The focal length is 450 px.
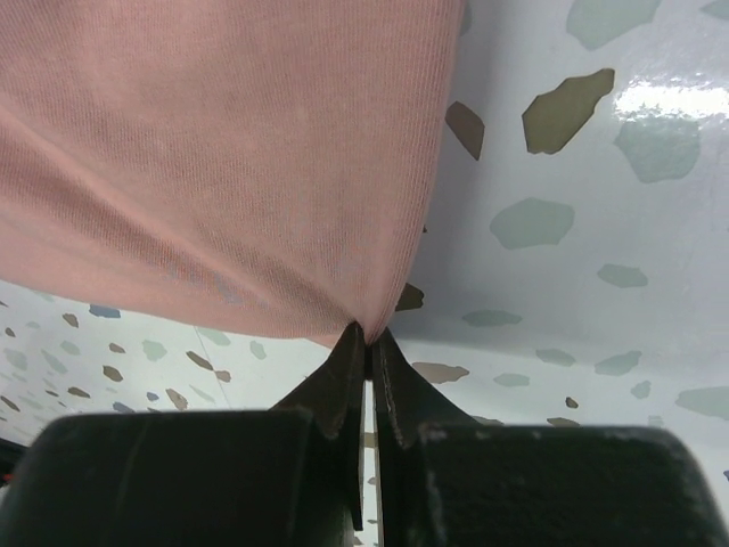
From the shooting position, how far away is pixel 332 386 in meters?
0.09

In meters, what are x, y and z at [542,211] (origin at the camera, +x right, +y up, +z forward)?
(0.040, 0.016, 0.107)

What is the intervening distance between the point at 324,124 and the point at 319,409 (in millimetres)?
65

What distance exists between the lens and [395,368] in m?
0.10

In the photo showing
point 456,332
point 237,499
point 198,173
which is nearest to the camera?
point 237,499

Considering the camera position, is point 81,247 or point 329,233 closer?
point 329,233

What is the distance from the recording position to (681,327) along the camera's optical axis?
117 mm

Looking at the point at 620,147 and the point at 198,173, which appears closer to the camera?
the point at 620,147

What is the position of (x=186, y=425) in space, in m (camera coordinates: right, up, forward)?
(-0.014, -0.011, 0.033)

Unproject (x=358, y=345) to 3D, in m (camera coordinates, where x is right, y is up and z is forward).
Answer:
(-0.004, -0.018, 0.122)

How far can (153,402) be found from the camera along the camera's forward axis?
25.2 cm

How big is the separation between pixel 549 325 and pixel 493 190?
0.05m

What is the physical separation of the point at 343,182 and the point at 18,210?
0.12 m

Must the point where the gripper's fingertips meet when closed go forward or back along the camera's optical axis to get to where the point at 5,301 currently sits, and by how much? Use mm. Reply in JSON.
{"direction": "forward", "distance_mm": 73}

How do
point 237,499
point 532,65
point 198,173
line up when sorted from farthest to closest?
point 198,173 > point 532,65 > point 237,499

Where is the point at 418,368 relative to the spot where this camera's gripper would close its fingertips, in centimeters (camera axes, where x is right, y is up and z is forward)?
(1.7, -1.4, 1.1)

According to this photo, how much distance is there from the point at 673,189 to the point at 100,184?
15.4 centimetres

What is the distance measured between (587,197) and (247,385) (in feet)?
0.54

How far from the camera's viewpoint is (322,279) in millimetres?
136

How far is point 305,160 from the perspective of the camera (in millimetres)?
113

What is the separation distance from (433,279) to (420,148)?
0.04m

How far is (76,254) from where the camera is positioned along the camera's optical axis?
0.16 m

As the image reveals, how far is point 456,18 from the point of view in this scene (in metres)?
0.08

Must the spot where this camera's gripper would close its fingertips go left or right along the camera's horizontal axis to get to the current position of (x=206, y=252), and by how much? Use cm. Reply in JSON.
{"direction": "left", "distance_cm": 5.1}

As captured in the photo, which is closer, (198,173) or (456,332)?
(198,173)

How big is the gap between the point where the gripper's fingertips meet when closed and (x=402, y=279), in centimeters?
3.3

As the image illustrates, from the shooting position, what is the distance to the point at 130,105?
0.11 meters
